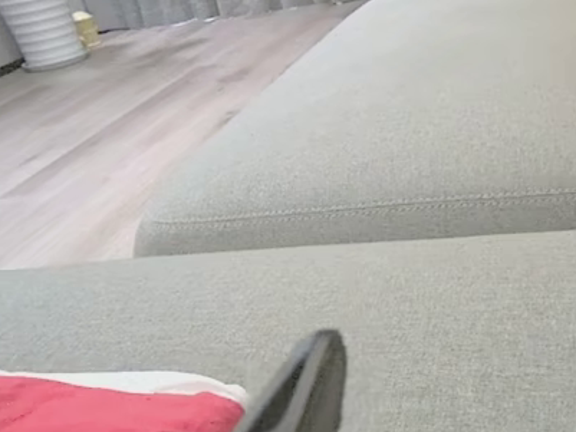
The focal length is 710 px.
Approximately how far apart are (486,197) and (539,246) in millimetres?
179

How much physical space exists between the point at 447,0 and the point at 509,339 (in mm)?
1037

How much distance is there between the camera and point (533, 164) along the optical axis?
24.64 inches

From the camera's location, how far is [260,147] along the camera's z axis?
2.609 feet

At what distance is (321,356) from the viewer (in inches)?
3.92

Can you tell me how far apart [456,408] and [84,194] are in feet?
5.698

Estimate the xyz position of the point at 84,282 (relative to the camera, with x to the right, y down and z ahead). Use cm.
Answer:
(-14.4, 5.0, 56.8)

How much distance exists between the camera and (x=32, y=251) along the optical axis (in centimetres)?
168.2

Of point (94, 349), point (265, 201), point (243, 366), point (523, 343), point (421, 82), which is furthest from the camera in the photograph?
point (421, 82)

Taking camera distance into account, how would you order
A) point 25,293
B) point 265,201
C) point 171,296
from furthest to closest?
1. point 265,201
2. point 25,293
3. point 171,296

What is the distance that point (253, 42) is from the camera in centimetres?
333.7

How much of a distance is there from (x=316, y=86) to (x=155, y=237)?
0.307 meters

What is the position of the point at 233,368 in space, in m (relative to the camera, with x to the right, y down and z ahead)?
(-0.028, 0.080, 0.385)

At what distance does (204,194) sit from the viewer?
0.755 m

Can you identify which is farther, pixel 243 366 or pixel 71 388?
pixel 243 366

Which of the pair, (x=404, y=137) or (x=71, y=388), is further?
(x=404, y=137)

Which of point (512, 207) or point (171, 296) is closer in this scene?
point (171, 296)

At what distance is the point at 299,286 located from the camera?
0.464 metres

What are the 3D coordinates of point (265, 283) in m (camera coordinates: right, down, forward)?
(-0.014, 0.045, 0.482)

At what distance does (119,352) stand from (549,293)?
248 millimetres

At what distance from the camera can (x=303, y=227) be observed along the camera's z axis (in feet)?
2.243

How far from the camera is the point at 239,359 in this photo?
0.392 metres

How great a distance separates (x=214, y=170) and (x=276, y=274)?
312 millimetres
